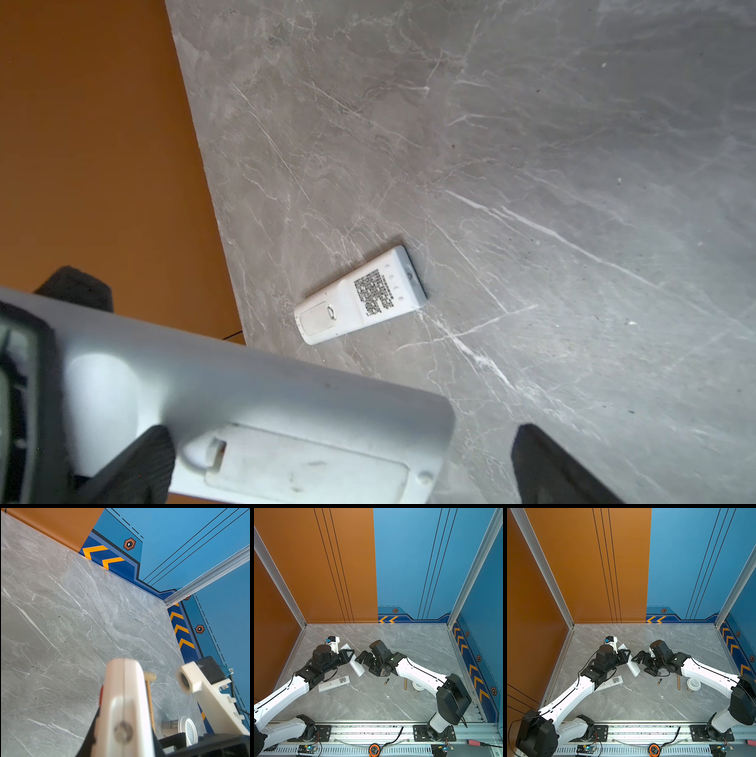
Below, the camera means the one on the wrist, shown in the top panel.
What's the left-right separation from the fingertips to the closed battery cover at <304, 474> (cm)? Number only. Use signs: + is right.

-1.2

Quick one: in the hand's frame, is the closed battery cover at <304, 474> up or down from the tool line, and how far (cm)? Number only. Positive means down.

+1.6

